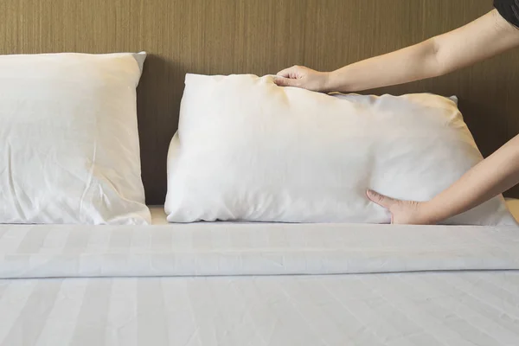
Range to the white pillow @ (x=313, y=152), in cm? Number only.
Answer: 179.6
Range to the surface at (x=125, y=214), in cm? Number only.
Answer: 176.5
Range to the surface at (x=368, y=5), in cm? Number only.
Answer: 210.5
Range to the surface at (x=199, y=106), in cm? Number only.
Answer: 189.8
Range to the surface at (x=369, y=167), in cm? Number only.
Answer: 182.1
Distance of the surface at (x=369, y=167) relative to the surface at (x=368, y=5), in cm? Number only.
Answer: 47.9
